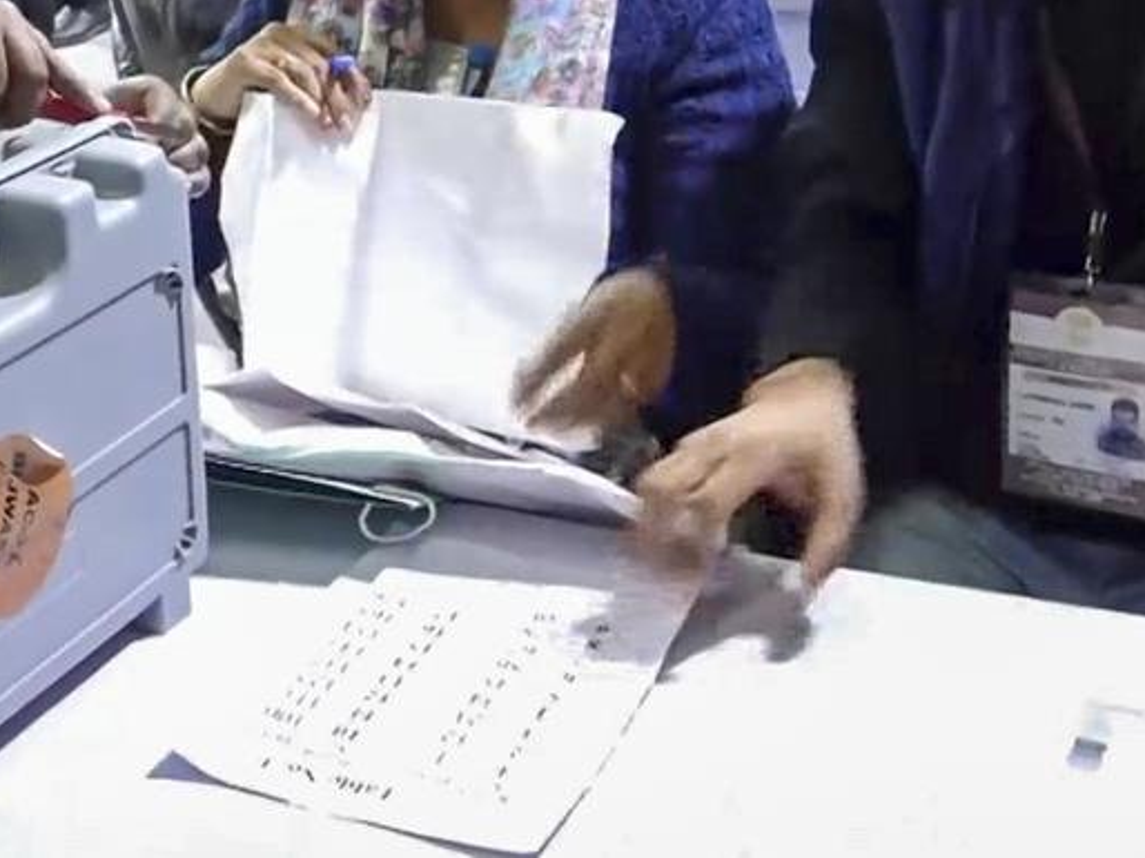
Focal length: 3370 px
**Question:** depth from camera for the woman wearing eyeglasses at (540, 10)
Reply in plain English.
**Answer:** That's 2.87 meters.

**Question:** Distance, the floral print scarf at (542, 5) to the id card on lanyard at (1083, 364)? Reply in plain English.
**Answer:** Straight line: 0.55 meters.

**Question:** How far is the woman wearing eyeglasses at (540, 10) to the handwritten form at (417, 246)? Reply in plain English.
**Answer:** Roughly 0.29 meters in a straight line.

**Question:** I'd like the distance from the camera to the id card on lanyard at (1083, 364). Reply in plain English.
**Answer:** Around 2.60 meters.

**Question:** Camera-to-spot at pixel (462, 150) range? Reply in plain English.
**Answer:** About 2.69 meters.

